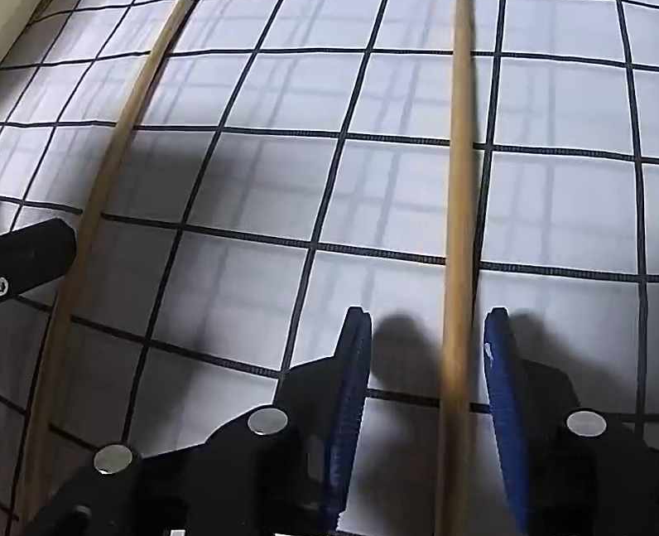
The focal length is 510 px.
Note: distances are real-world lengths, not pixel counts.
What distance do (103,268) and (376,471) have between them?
0.112m

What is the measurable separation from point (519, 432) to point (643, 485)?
24 millimetres

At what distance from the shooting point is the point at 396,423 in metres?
0.125

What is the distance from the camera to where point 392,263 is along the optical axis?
141 mm

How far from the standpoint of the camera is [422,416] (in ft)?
0.407

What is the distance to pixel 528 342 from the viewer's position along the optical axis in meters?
0.123

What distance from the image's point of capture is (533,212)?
0.135 meters

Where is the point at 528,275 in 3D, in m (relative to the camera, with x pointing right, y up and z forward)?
(0.053, -0.003, 0.129)

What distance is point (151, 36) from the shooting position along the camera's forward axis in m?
0.210

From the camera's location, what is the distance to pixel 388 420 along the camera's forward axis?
12.6 cm

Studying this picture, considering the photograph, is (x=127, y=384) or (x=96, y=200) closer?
(x=127, y=384)

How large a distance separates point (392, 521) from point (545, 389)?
0.185ft

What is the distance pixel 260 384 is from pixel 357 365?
42mm

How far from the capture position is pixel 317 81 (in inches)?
6.83

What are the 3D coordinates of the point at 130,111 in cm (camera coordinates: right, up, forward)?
(-8.4, 6.1, 19.1)

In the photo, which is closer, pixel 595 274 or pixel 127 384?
pixel 595 274

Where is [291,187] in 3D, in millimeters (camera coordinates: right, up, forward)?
(-12, 25, 159)

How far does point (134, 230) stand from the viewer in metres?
0.169

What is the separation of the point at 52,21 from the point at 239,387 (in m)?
0.249

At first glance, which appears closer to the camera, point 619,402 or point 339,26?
point 619,402

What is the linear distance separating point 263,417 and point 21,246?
9.9 cm

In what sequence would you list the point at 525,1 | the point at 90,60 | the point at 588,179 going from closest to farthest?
the point at 588,179 → the point at 525,1 → the point at 90,60

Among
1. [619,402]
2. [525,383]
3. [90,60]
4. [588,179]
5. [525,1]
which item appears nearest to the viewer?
[525,383]
